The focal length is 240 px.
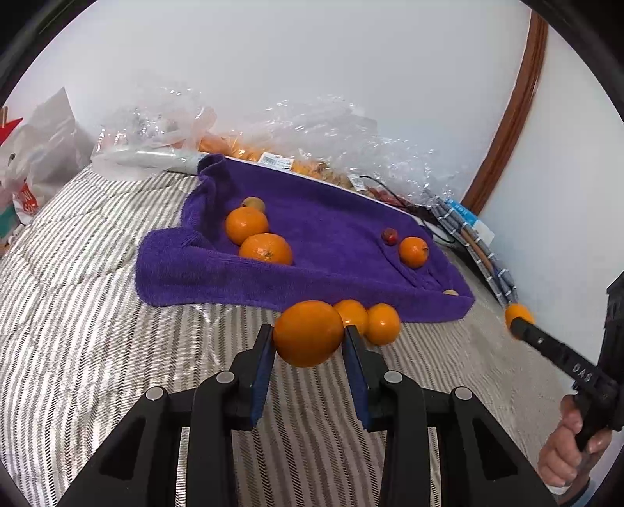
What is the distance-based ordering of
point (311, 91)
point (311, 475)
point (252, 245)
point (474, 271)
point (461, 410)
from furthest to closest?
point (474, 271) → point (311, 91) → point (252, 245) → point (311, 475) → point (461, 410)

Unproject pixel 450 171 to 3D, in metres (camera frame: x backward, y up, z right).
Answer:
(-0.561, 0.284, 0.410)

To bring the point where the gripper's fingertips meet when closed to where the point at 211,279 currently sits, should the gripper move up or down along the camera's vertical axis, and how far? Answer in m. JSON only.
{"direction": "up", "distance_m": 0.028}

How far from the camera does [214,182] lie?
0.748 ft

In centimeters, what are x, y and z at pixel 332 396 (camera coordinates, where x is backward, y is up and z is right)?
(-14.3, -8.3, 1.6)

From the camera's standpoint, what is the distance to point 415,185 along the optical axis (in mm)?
462

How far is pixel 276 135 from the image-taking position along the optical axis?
15.72 inches

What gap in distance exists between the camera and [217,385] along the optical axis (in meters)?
0.068

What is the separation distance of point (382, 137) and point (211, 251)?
1.580ft

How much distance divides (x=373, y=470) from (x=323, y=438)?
4.1 cm

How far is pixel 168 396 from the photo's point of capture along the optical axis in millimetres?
63

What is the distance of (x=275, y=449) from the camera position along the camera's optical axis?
10.4 centimetres

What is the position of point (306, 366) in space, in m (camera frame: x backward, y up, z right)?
(-0.108, -0.046, -0.001)

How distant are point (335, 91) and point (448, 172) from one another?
1.282 feet

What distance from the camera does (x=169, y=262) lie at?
13.6cm

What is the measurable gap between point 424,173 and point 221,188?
0.454 metres

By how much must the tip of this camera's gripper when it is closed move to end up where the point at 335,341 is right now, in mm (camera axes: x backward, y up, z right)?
(23, 2, 13)

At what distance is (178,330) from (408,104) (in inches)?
24.34

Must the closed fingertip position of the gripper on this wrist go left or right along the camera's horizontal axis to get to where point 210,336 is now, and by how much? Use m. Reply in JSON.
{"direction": "left", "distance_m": 0.064}

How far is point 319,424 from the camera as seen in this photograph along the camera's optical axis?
12.5cm

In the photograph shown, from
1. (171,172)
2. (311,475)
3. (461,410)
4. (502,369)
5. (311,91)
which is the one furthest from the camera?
(311,91)

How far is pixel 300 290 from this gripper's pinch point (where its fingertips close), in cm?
4.8

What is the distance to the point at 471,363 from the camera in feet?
0.709

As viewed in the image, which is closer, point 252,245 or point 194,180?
point 252,245

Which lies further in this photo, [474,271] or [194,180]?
[474,271]

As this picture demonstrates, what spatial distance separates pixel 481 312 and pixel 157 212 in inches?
18.80
